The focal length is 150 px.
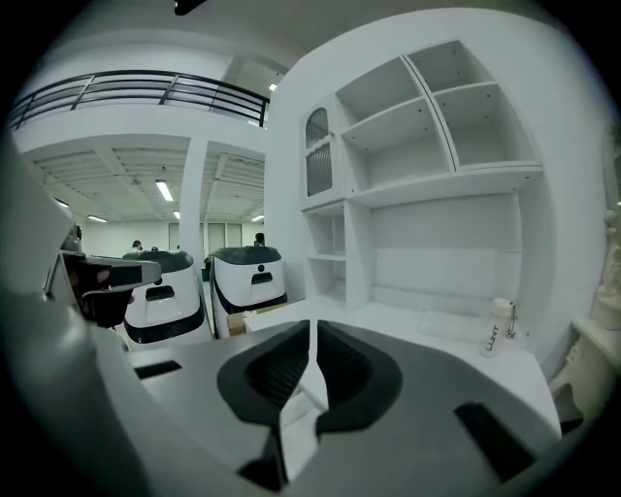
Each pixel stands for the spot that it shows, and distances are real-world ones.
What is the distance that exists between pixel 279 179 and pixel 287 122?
27.86 inches

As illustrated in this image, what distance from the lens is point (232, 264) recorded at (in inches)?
37.56

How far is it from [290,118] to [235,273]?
1.73m

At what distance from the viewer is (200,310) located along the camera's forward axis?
83.4 centimetres

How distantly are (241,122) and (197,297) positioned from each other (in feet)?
7.39

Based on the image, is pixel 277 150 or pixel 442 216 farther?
pixel 277 150

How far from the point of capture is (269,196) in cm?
176.6

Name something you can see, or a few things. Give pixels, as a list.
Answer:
- white bottle [498,327]

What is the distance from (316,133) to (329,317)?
94.4cm

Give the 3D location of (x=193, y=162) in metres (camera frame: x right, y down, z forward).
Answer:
(-1.386, -1.012, 1.281)

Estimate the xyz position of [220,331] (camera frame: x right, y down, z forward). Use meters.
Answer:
(-0.763, 0.679, 1.010)

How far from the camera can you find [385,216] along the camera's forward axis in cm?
71.2

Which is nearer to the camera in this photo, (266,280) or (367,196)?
(367,196)

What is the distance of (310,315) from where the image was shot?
63.7 centimetres

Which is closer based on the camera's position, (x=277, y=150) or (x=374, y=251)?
(x=374, y=251)

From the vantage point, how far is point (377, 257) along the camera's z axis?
758 mm

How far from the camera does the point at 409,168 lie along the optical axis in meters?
0.59

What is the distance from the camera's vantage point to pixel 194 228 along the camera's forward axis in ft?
4.44
